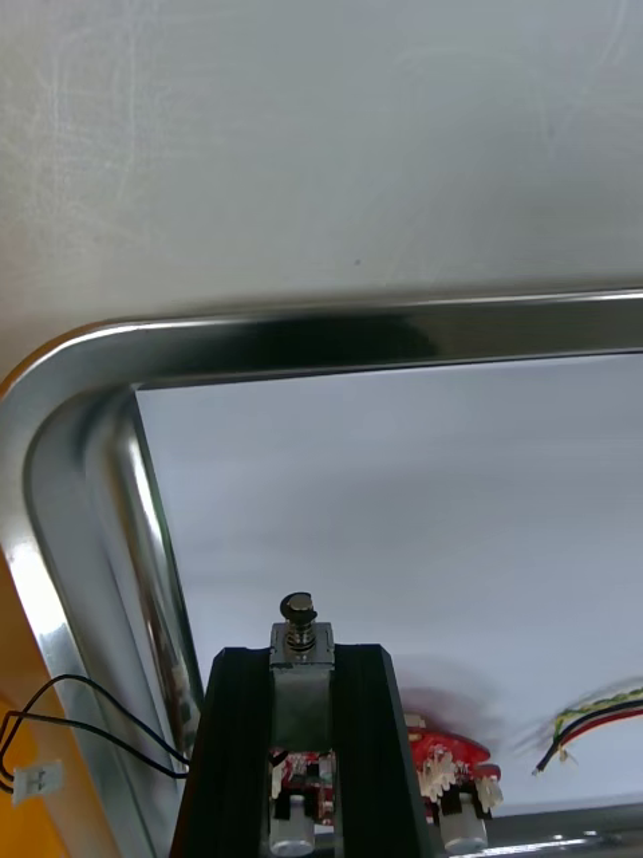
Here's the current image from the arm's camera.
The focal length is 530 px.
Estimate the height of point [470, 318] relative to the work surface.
3.0 centimeters

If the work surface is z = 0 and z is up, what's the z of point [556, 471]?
0.0 centimeters

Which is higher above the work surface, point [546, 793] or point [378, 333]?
Point [378, 333]

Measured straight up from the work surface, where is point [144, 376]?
2.8 centimeters

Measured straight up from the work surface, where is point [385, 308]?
2.9 centimeters

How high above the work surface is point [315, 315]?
2.9 centimeters

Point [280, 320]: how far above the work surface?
2.9 centimeters

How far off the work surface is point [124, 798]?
2.5 centimeters

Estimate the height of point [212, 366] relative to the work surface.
2.8 centimeters

